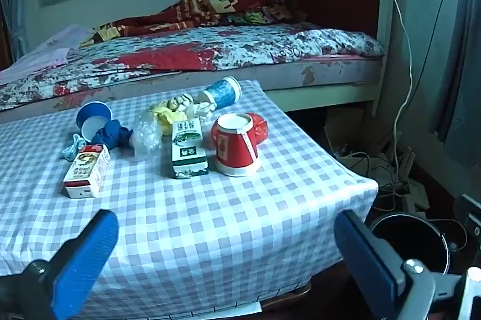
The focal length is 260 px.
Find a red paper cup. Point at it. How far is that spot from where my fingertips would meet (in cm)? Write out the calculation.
Where the fingertips would meet: at (223, 205), depth ≈ 13.1 cm
Red paper cup: at (236, 142), depth ≈ 37.2 cm
Forward = object depth − fingertip depth = 37.2 − 13.1 = 24.1 cm
Right of the fingertips ≈ 1.9 cm
Down from the fingertips ≈ -2.9 cm
Total distance = √(forward² + right² + down²) = √(24.1² + 1.9² + (-2.9)²) = 24.3 cm
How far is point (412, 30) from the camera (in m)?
0.818
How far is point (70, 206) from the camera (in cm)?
34.4
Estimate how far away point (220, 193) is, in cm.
36.6
